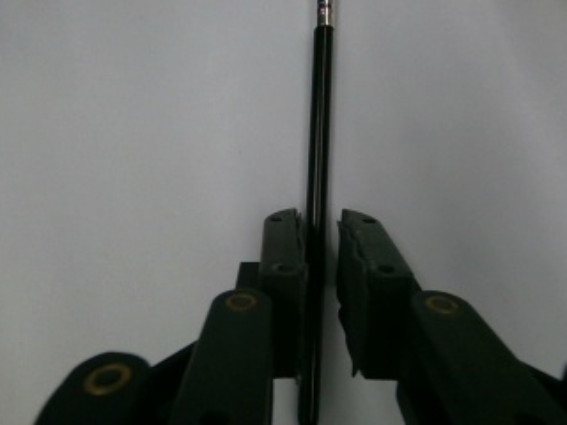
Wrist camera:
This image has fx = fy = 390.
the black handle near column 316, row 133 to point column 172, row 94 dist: 4.5 cm
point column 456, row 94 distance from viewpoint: 11.7 cm
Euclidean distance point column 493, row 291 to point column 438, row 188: 3.3 cm
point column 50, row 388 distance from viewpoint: 10.6 cm
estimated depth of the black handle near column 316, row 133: 11.4 cm
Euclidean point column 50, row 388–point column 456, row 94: 14.6 cm
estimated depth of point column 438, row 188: 11.4 cm
